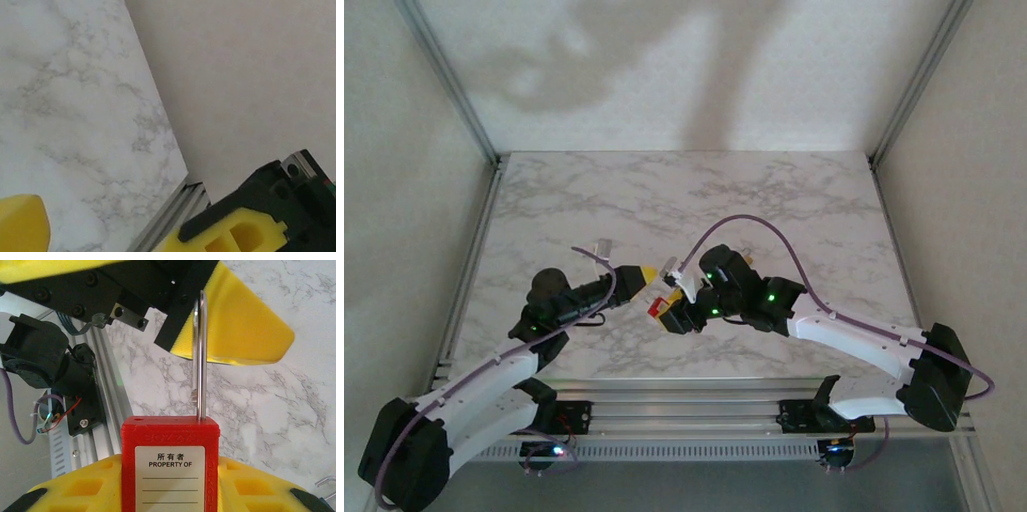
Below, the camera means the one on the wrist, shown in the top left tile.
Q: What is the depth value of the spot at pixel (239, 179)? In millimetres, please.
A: About 798 millimetres from the camera.
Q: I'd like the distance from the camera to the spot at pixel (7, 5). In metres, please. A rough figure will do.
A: About 0.43 metres.
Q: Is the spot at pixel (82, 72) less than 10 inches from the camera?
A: no
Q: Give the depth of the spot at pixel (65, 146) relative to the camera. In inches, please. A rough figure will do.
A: It's about 18 inches away.
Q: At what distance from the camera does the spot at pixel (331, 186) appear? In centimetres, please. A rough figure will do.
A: 16 centimetres.
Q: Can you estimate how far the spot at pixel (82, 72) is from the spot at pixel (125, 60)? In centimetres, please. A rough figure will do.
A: 15 centimetres or so.
